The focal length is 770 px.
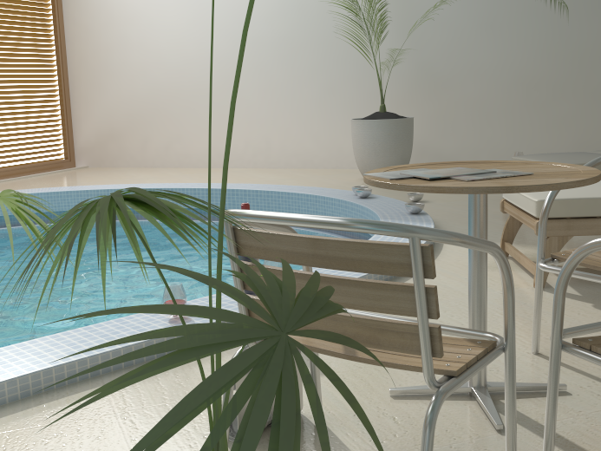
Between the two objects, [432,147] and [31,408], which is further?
[432,147]

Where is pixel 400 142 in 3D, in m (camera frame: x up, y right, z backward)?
(0.85, 1.02, -7.92)

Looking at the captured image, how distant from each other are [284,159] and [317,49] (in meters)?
1.41

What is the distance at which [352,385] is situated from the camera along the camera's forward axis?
8.57 feet

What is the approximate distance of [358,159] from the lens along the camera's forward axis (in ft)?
26.6

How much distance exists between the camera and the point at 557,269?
2.67 m

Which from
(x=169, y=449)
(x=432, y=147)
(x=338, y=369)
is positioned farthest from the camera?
(x=432, y=147)

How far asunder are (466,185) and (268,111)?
7.70m

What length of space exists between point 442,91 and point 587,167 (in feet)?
21.5

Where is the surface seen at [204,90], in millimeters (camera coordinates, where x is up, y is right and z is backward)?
(1753, -1252, -9933)

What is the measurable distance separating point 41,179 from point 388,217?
5.69 metres

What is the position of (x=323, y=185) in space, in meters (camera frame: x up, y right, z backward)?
(0.42, 0.24, -7.92)

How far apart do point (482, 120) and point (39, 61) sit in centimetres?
607

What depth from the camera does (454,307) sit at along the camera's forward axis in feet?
11.4

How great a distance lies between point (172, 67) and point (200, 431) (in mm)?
8336

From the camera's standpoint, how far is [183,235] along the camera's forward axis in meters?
1.54

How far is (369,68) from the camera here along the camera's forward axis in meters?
9.04

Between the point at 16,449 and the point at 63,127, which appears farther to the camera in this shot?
the point at 63,127

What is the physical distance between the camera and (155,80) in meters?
10.2

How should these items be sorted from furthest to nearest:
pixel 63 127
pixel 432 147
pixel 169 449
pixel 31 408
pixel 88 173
pixel 63 127 > pixel 88 173 > pixel 432 147 > pixel 31 408 > pixel 169 449

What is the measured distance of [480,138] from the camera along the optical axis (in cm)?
869

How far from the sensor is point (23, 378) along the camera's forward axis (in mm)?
2566

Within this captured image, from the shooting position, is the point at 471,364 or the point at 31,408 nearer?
the point at 471,364
